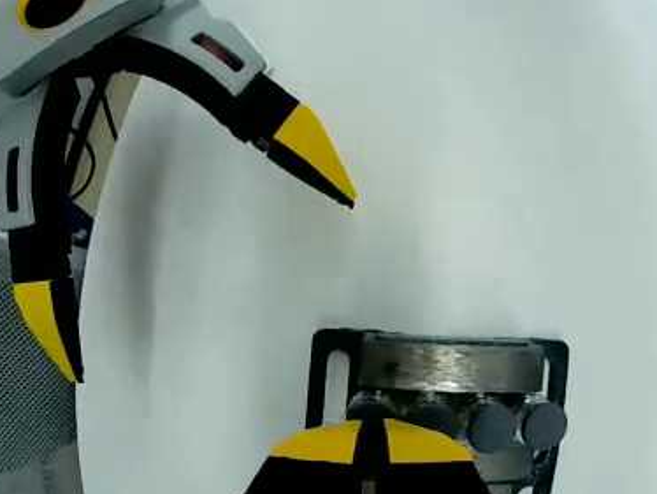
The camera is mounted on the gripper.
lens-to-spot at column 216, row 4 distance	28.5 cm
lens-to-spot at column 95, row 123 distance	124.3 cm
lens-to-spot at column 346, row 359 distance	19.2 cm
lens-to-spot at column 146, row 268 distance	23.1 cm
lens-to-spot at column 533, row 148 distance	20.1 cm
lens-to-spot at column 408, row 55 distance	23.2 cm
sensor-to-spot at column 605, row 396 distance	15.9 cm
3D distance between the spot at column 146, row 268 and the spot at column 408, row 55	23.1 cm
